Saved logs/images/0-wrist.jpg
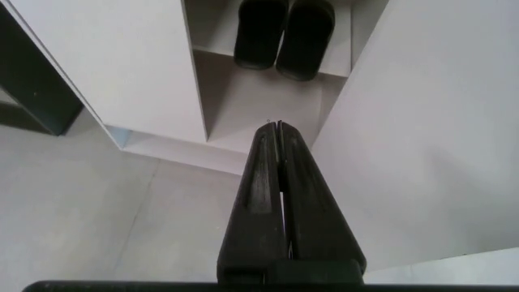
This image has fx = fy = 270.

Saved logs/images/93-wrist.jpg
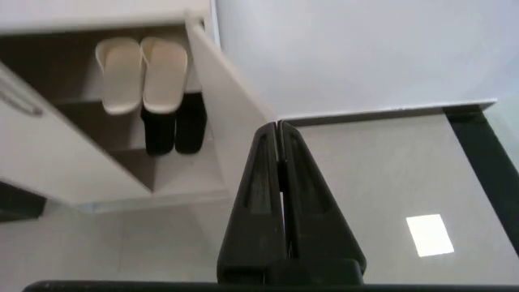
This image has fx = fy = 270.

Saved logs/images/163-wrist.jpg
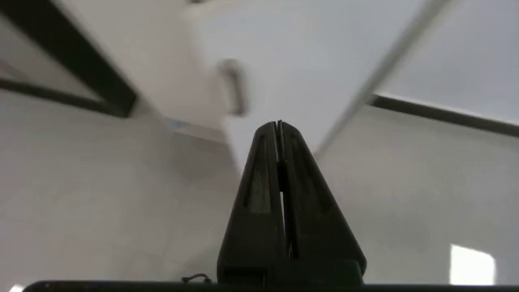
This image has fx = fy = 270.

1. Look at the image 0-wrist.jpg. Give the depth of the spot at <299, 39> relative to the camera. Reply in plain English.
Looks like 473 mm.
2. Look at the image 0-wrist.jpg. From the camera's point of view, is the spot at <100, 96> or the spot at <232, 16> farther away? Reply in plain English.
It would be the spot at <100, 96>.
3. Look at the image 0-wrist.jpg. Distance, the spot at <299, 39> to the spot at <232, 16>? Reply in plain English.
Roughly 151 mm in a straight line.
